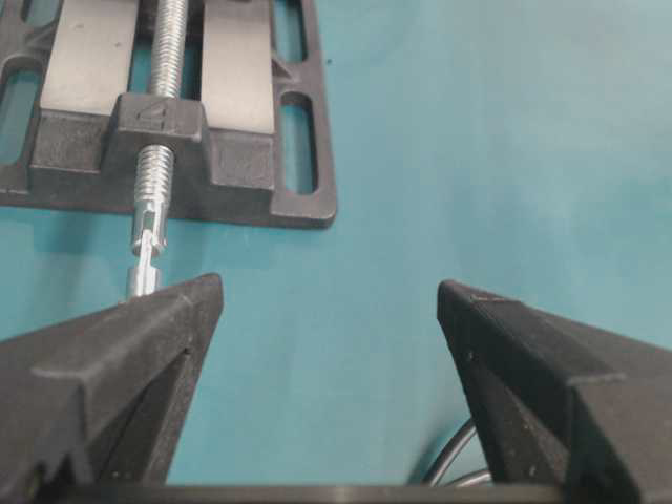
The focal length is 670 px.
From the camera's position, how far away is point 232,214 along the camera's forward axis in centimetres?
28.6

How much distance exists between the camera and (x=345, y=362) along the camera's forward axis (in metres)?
0.269

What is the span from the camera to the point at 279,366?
0.855ft

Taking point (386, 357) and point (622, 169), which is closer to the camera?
point (386, 357)

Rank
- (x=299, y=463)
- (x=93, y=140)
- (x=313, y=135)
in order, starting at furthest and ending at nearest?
(x=313, y=135)
(x=93, y=140)
(x=299, y=463)

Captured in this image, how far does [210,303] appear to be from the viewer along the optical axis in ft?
0.512

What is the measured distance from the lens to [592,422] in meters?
0.089

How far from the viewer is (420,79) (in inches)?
15.07

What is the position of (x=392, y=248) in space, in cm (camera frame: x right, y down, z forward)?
(3.1, 0.0, 30.8)

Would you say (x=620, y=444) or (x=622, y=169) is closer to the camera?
(x=620, y=444)

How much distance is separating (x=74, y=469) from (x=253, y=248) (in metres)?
0.200

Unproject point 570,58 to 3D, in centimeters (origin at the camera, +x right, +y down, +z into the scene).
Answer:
(16.1, -12.4, 43.5)

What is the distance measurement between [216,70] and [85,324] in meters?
0.209

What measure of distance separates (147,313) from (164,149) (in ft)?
0.442

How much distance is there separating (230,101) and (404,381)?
142mm

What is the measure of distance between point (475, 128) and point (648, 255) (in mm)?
114

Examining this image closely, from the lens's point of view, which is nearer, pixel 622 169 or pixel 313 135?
pixel 313 135

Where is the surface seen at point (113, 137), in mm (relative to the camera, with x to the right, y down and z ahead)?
(-77, -40, 243)

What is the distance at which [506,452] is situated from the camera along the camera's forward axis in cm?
12.7

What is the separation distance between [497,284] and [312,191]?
97 millimetres

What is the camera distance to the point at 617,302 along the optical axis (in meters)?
0.326

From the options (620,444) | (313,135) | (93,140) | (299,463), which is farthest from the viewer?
(313,135)

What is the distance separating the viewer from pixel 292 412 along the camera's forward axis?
0.827 ft
